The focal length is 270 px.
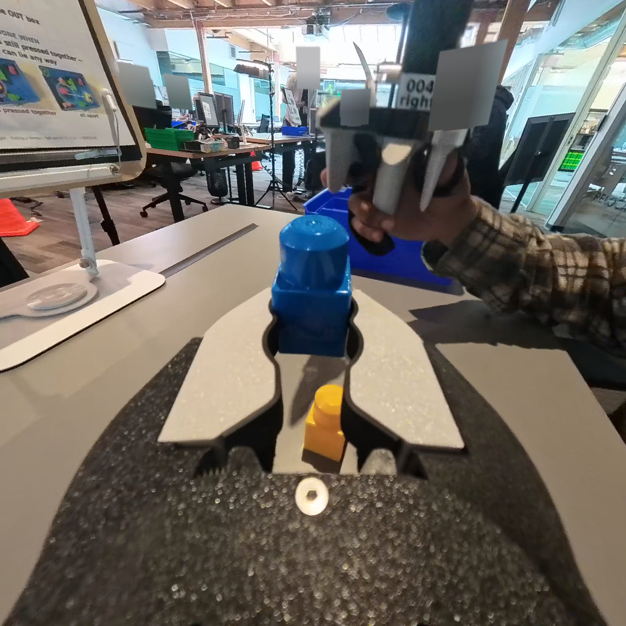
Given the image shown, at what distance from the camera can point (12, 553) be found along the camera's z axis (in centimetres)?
16.1

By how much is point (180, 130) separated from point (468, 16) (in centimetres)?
244.0

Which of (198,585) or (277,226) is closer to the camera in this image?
(198,585)

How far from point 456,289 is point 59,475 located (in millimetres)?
530

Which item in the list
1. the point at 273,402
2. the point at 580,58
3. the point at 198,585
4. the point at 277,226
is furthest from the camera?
the point at 580,58

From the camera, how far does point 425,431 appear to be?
6.5 centimetres

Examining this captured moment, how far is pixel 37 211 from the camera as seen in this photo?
2.861 meters

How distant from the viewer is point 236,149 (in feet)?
7.613

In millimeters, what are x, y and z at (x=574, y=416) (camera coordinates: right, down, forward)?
(257, 101, 261)

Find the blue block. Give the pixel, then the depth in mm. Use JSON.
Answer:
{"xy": [311, 297], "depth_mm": 103}

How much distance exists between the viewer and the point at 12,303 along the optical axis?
0.349 metres

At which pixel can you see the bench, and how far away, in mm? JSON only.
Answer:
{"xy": [99, 390], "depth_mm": 256}

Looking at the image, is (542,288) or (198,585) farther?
(542,288)

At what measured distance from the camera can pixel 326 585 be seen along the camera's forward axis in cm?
4.0

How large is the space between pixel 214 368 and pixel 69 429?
0.781 ft

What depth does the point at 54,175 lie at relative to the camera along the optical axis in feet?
0.920

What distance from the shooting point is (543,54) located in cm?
438.7

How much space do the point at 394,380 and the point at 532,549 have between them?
41 mm

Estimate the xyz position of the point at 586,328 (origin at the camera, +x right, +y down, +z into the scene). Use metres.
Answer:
(0.341, 0.019, 0.331)
